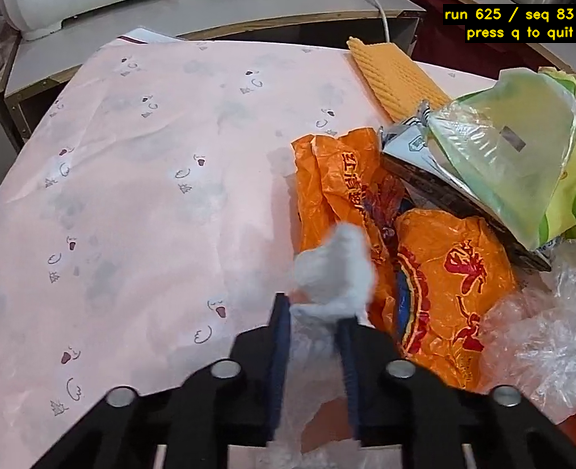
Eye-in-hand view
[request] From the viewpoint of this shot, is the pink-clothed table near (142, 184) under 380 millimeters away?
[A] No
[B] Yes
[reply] [B] Yes
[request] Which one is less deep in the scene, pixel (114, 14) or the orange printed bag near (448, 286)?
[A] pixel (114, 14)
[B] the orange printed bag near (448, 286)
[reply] [B] the orange printed bag near (448, 286)
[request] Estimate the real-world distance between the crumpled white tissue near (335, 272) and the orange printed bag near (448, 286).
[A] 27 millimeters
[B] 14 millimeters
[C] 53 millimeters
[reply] [C] 53 millimeters
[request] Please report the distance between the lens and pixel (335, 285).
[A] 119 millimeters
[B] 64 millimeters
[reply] [A] 119 millimeters
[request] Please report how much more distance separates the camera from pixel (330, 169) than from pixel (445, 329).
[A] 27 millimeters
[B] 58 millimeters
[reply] [B] 58 millimeters
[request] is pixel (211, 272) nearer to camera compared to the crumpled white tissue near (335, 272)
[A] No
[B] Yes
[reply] [A] No
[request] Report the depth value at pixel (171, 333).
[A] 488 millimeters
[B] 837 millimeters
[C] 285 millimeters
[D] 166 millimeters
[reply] [D] 166 millimeters
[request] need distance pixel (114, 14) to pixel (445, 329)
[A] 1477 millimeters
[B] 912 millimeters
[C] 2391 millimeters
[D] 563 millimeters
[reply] [D] 563 millimeters
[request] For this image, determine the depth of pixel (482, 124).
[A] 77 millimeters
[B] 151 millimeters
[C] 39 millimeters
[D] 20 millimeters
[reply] [B] 151 millimeters
